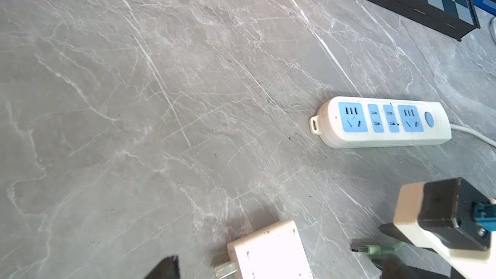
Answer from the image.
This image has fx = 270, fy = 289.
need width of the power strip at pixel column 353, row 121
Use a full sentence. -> From the image, the width of the power strip at pixel column 353, row 121 is estimated at 5.5 centimeters.
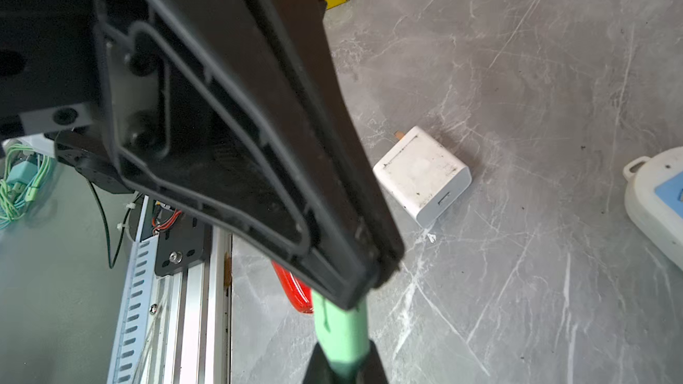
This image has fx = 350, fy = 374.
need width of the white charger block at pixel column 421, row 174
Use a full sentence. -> From the image, the width of the white charger block at pixel column 421, row 174 is estimated at 6.2 centimeters.
